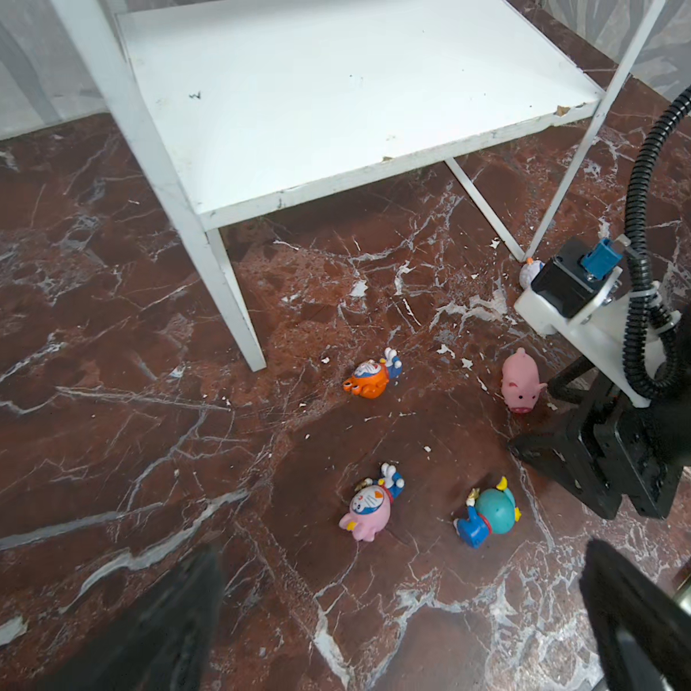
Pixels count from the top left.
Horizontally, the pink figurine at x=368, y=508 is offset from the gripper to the left.
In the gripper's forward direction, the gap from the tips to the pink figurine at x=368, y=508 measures 130 mm.
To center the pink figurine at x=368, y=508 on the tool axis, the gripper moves 21 mm left and 127 mm down.
